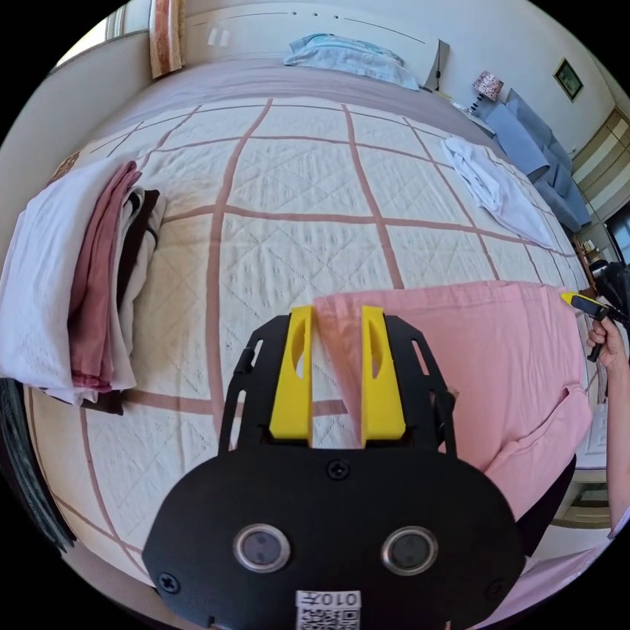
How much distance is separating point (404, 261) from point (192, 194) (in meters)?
0.256

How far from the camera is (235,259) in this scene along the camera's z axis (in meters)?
0.179

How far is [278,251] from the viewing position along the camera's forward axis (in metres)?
0.187

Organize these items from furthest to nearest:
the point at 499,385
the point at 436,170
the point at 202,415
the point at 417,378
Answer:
1. the point at 436,170
2. the point at 499,385
3. the point at 202,415
4. the point at 417,378

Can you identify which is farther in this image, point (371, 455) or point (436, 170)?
point (436, 170)

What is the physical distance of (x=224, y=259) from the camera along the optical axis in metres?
0.178

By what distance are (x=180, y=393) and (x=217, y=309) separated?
7.4 cm

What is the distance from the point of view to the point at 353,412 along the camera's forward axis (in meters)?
0.146

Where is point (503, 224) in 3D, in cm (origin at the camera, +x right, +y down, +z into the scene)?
(34.3, -16.7, 25.9)

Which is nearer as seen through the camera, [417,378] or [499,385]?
[417,378]

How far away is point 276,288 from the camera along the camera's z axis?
175 mm

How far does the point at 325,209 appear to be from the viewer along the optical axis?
0.212 metres

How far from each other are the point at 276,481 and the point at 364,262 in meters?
0.187

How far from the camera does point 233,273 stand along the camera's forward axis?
0.174 meters

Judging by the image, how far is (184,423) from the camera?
0.432 feet

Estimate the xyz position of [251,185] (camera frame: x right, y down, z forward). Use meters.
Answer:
(-0.078, -0.152, 0.212)

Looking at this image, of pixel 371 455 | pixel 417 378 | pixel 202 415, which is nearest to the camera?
pixel 371 455

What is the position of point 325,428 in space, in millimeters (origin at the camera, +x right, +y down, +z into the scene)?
(7, 85, 143)

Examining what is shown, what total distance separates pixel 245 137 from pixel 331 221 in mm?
234

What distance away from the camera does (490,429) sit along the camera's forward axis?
156 mm

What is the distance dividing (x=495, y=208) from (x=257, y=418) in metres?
0.421

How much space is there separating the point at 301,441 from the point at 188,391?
0.406ft
